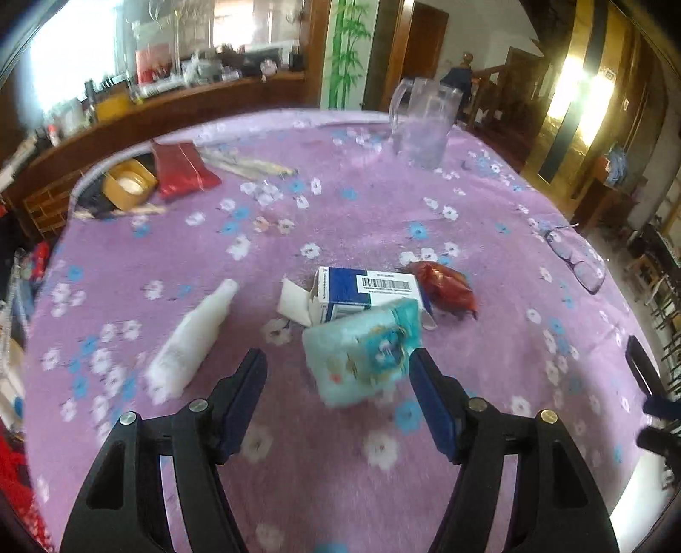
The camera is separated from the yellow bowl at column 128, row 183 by 9.5 in.
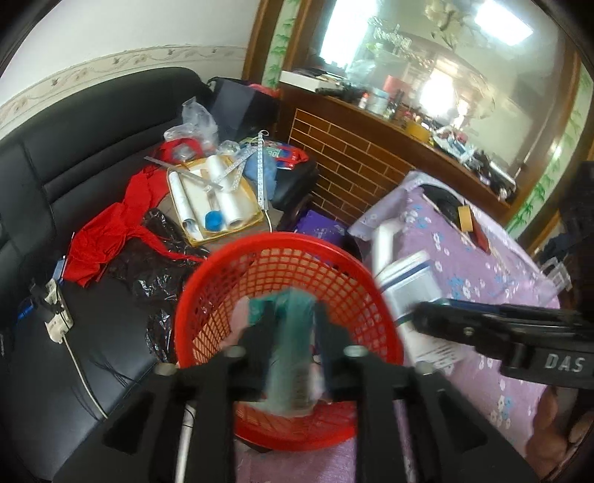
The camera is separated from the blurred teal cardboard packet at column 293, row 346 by 4.1 in.
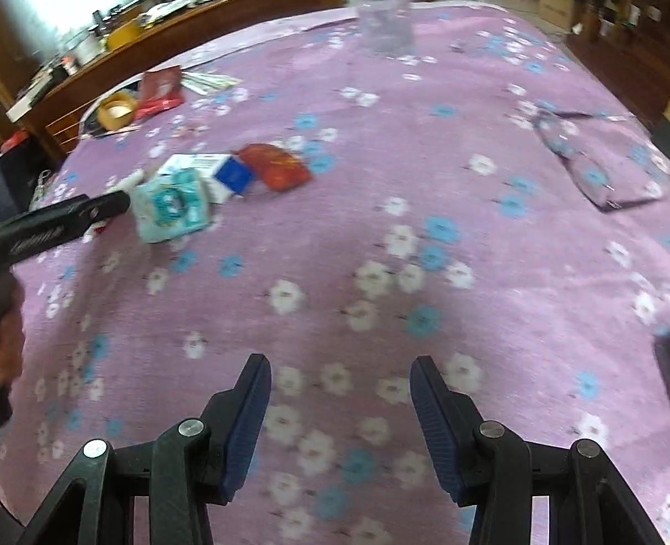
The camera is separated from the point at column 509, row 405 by 6.8 in.
